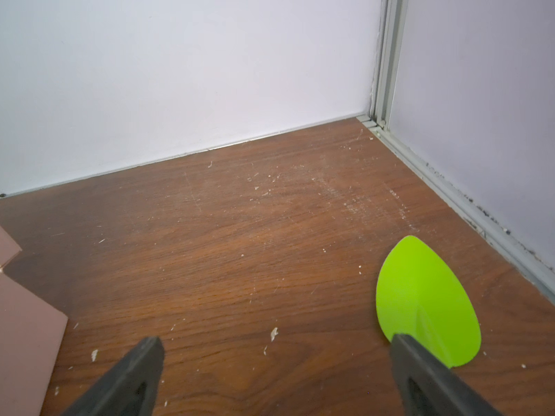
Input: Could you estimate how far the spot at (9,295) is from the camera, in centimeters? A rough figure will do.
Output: 19 centimeters from the camera.
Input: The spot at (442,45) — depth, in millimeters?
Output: Depth: 340 millimeters.
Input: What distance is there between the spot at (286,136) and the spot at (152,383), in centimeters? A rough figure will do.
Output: Straight line: 46 centimeters.
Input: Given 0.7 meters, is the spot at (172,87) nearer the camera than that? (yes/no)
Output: Yes.
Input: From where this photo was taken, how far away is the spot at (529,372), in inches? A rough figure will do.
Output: About 7 inches from the camera.
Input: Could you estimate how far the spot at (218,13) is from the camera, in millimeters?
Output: It's 380 millimeters away.
